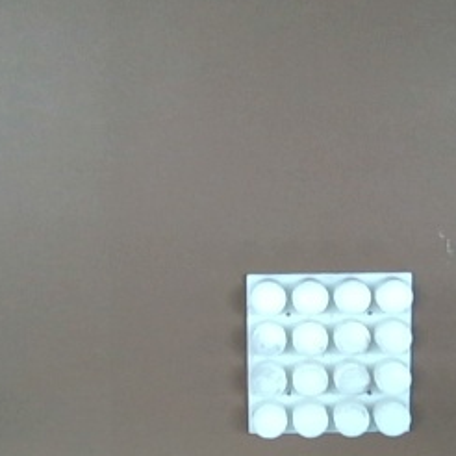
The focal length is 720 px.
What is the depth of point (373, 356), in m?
0.556
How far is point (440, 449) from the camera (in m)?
0.571
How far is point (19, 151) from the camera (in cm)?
54.4
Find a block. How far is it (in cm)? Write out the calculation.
Location: (330, 338)
Endpoints: (247, 355), (410, 355)
Apparent size = 410 - 247 = 163 px
Real size ≈ 12.6 cm
Depth = focal length * real size / apparent size = 720 * 12.6 / 163 = 55.7 cm
